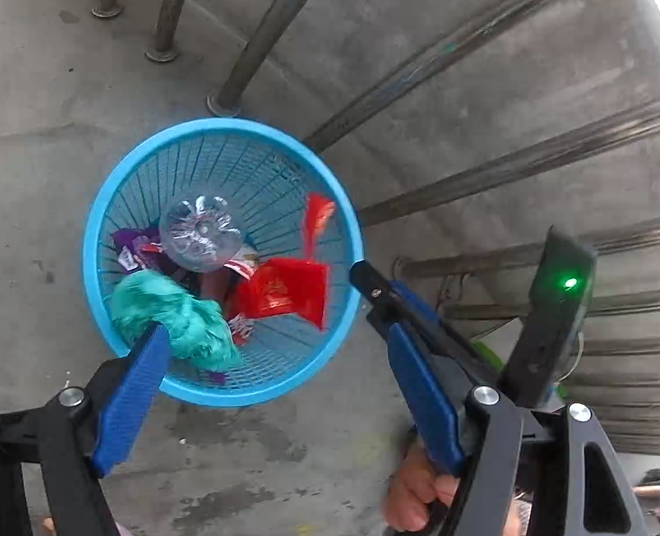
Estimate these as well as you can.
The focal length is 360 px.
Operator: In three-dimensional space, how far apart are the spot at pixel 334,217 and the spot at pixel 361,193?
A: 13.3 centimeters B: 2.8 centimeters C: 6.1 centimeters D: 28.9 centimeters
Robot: D
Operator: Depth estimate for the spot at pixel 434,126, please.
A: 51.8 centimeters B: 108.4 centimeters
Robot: A
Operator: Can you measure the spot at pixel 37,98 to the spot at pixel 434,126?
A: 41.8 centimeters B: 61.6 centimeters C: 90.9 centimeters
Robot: B
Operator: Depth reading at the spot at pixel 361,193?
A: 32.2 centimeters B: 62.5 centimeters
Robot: B
